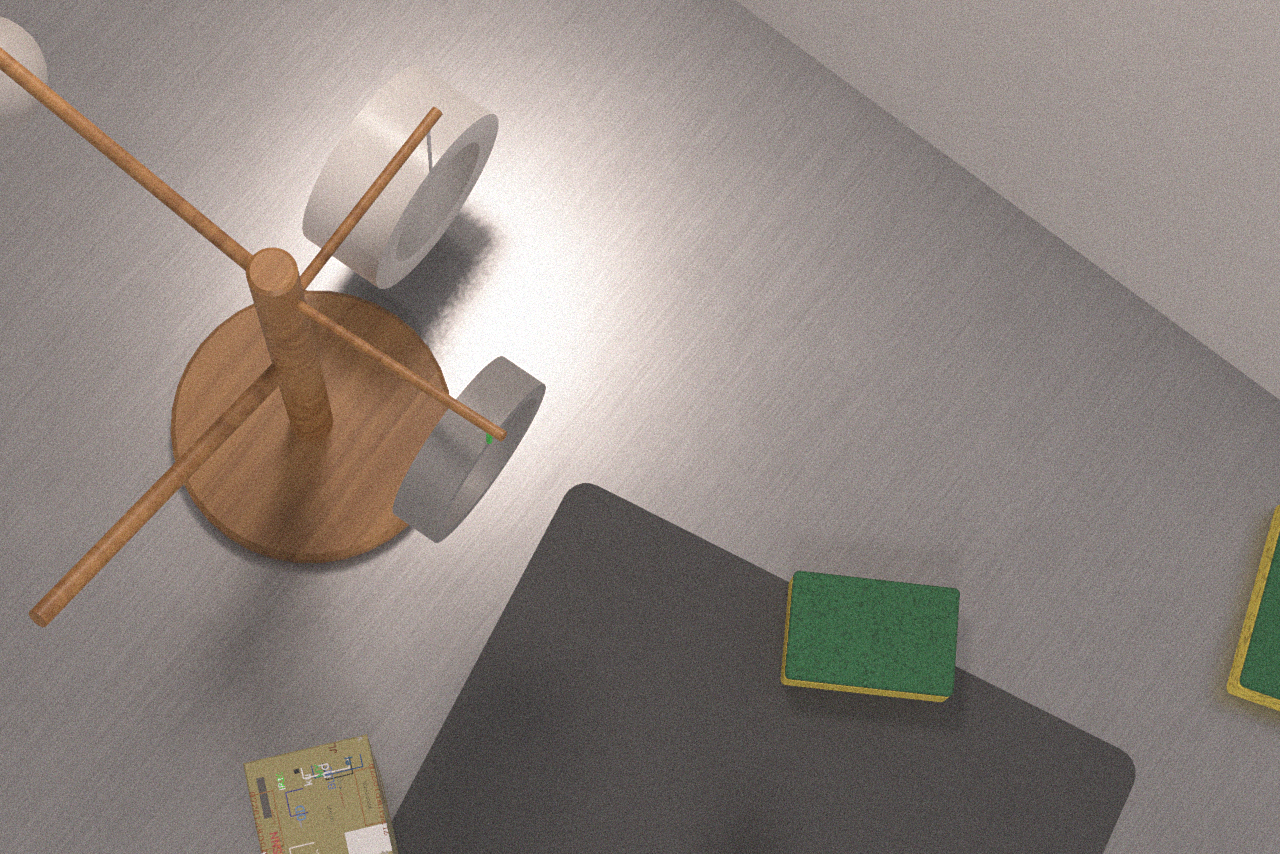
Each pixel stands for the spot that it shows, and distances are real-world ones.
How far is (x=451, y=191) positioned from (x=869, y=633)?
0.33m

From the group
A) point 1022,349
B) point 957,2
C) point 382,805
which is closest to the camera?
point 382,805

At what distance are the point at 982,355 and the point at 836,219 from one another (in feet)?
0.38

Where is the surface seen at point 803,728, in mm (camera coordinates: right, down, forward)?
(90, 165, 1296)

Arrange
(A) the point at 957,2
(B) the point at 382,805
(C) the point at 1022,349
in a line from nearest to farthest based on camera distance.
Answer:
(B) the point at 382,805, (A) the point at 957,2, (C) the point at 1022,349

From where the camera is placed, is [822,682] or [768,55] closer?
[822,682]

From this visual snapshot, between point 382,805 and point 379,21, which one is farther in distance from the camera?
point 379,21

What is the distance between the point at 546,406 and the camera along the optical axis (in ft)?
4.38

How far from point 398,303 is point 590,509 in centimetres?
16.2

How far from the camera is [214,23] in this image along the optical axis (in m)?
1.39

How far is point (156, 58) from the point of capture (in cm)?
137.7

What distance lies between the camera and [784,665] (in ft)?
4.22

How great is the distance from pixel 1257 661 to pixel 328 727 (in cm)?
50.7

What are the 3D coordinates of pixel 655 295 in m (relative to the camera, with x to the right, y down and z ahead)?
(0.009, -0.076, 1.357)

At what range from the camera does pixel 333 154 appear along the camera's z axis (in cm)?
121.0

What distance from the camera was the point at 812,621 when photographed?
1.29 metres

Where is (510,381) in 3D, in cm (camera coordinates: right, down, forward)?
(-6.0, -2.1, 110.2)

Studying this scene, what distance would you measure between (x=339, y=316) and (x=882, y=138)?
1.103 ft

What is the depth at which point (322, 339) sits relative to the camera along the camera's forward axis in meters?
1.32

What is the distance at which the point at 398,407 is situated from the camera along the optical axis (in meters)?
1.32

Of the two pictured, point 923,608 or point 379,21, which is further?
point 379,21

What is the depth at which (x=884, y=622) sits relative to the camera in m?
1.29

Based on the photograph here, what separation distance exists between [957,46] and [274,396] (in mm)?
421
